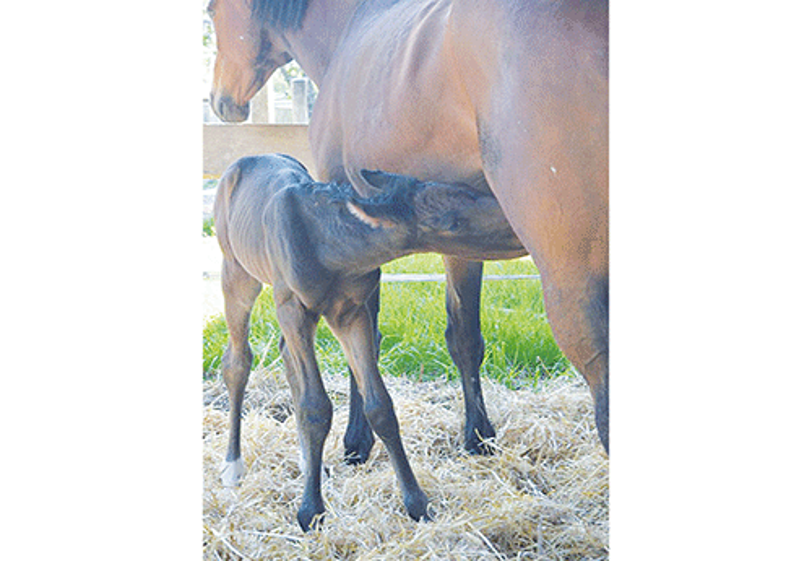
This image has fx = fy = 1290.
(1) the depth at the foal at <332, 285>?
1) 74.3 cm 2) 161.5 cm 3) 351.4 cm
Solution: 3
